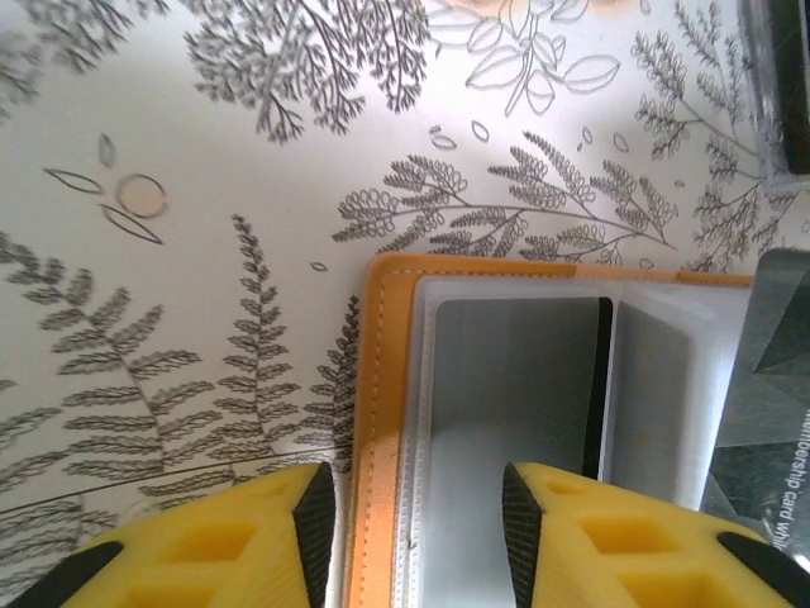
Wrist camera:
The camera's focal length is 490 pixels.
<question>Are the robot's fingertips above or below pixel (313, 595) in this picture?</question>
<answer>The robot's fingertips appear above pixel (313, 595) in the picture.</answer>
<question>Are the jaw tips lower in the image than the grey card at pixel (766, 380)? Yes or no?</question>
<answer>Yes.</answer>
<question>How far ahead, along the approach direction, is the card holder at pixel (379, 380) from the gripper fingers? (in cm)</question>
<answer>Looks like 1.4 centimetres.</answer>
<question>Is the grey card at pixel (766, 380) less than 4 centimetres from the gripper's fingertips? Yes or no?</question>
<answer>No</answer>
